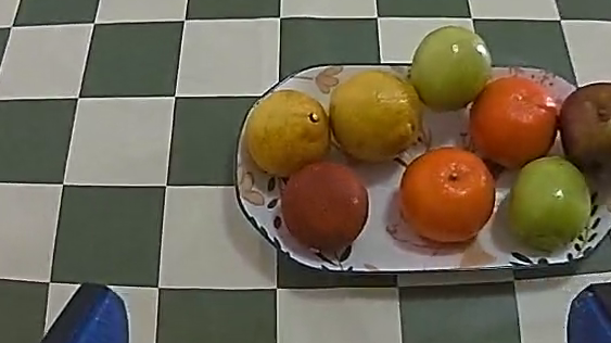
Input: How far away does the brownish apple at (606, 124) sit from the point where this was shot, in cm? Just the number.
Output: 41.0
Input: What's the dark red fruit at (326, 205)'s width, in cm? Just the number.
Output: 5.8
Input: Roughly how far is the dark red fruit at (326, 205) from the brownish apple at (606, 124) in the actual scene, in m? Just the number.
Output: 0.187
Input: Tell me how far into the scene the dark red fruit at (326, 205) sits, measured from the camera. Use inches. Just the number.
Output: 15.8
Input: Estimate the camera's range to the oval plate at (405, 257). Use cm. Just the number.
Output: 42.7
